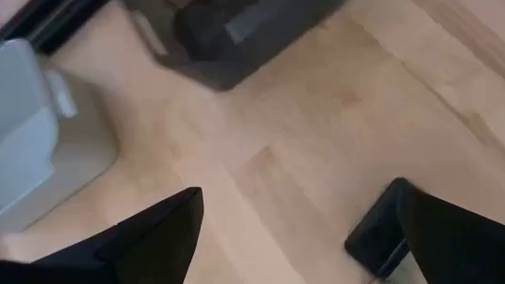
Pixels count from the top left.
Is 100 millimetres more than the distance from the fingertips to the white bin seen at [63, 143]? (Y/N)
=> N
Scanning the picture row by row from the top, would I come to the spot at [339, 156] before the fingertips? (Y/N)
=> Y
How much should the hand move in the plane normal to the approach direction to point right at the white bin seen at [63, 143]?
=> left by 201 millimetres; down by 31 millimetres
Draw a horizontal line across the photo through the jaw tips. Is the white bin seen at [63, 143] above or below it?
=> above
